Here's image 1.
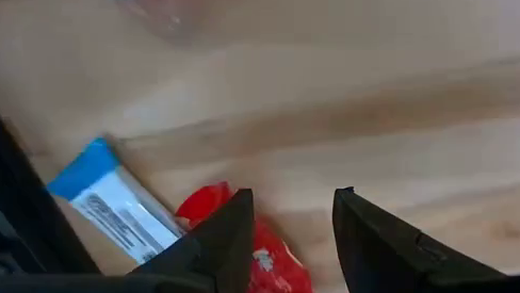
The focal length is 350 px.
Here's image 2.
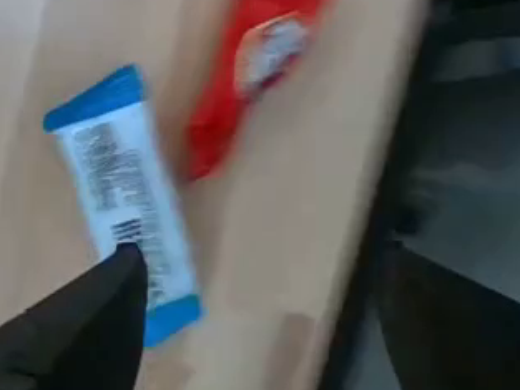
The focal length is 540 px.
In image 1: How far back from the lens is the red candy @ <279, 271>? 0.133 meters
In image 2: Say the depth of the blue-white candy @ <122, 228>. 0.181 meters
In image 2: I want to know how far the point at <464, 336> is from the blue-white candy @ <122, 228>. 0.128 meters
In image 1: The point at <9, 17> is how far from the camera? 0.116 meters
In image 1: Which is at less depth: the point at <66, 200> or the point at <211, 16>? The point at <211, 16>
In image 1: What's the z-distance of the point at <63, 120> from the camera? 0.134 meters
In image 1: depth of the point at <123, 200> 0.136 meters
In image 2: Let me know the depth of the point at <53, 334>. 0.067 meters
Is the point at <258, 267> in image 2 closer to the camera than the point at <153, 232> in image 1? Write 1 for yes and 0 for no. 0
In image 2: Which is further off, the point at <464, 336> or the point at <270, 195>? The point at <270, 195>
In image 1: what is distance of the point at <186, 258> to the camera 0.064 meters
